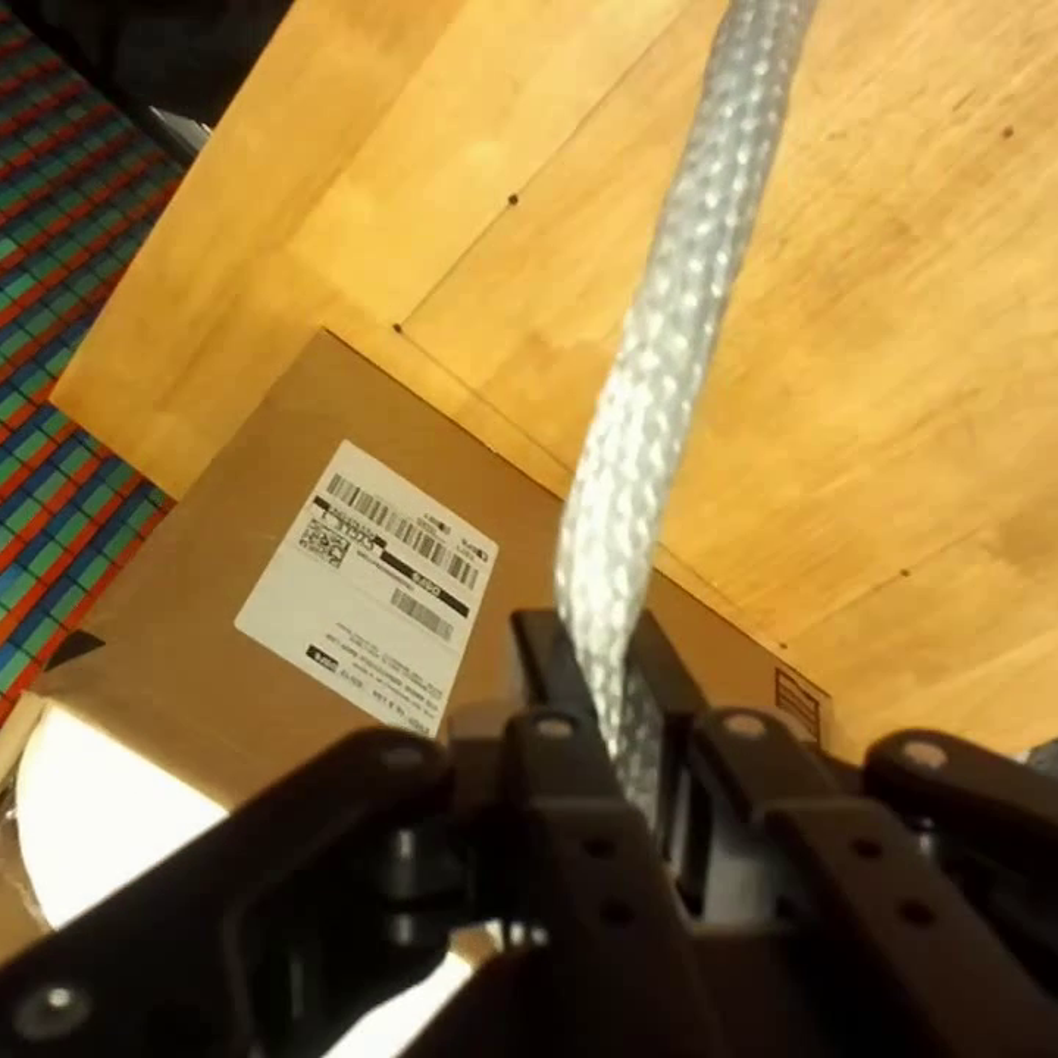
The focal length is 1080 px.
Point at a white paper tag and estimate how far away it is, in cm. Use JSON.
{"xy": [359, 612], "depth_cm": 49.7}
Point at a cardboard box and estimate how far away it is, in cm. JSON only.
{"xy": [207, 703], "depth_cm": 42.6}
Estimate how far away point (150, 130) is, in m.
1.420
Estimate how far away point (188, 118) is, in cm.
143.7
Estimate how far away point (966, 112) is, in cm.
47.1
